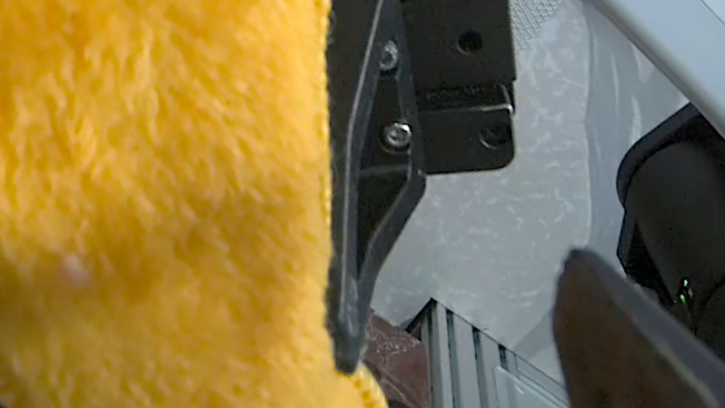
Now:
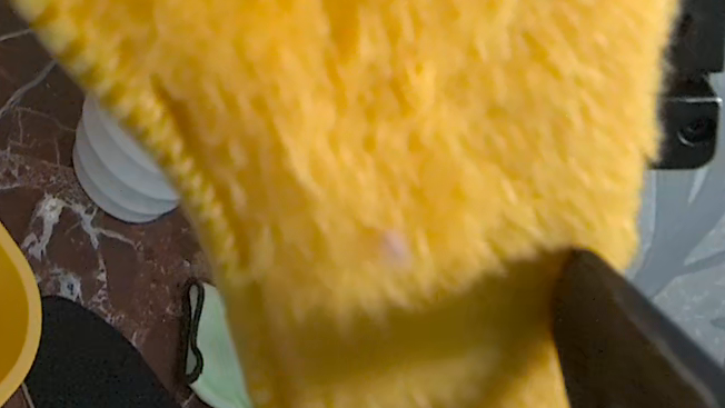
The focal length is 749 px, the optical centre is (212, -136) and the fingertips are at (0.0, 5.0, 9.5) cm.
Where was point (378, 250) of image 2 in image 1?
[65, 271]
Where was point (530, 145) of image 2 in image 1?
[199, 174]
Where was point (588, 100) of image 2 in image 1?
[244, 135]
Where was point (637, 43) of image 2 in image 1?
[280, 86]
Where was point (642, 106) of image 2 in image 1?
[301, 133]
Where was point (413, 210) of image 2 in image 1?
[94, 236]
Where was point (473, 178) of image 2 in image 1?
[147, 206]
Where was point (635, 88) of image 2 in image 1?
[288, 121]
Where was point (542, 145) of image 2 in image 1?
[209, 173]
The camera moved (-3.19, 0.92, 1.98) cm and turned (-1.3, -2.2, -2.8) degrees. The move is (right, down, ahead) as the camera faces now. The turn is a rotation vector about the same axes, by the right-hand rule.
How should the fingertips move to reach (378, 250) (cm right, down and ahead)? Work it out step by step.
Match in image 1: (65, 271)
Lens distortion: small
Without the rotation = (65, 271) rotated by (1.3, 2.2, 2.8) degrees = (77, 240)
Disparity in x = 77 - 378 = -301 px
Pixels from centre = 77 - 212 = -135 px
Depth = (focal length * move right - pixels from centre * move ahead) / disparity = (749 * (-3.19) - (-135) * 1.98) / (-301) = (-2389.31 - (-267.3)) / (-301) = -2122.01 / (-301) = 7.0 cm
Right of the camera ≈ 1.6 cm
Down from the camera ≈ 3.4 cm
Offset = (right, down, depth) - fingertips = (1.6, 3.4, 7.0) - (0.0, 5.0, 9.5) = (1.6, -1.6, -2.5) cm
If I closed now, would that point be between the fingertips? no
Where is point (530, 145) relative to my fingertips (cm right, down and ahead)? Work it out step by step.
Match in image 1: (199, 174)
Lens distortion: small
Without the rotation = (199, 174) rotated by (1.3, 2.2, 2.8) degrees = (213, 154)
Disparity in x = 213 - 530 = -317 px
Pixels from centre = 213 - 212 = 1 px
Depth = (focal length * move right - pixels from centre * move ahead) / disparity = (749 * (-3.19) - 1 * 1.98) / (-317) = (-2389.31 - 1.98) / (-317) = -2391.29 / (-317) = 7.5 cm
Right of the camera = (x - centre x) * depth / focal length = (530 - 212) * 7.5 / 749 = 3.2 cm
Down from the camera = (y - centre y) * depth / focal length = (145 - (-136)) * 7.5 / 749 = 2.8 cm
Offset = (right, down, depth) - fingertips = (3.2, 2.8, 7.5) - (0.0, 5.0, 9.5) = (3.2, -2.2, -2.0) cm
If I closed now, would that point be between the fingertips? no
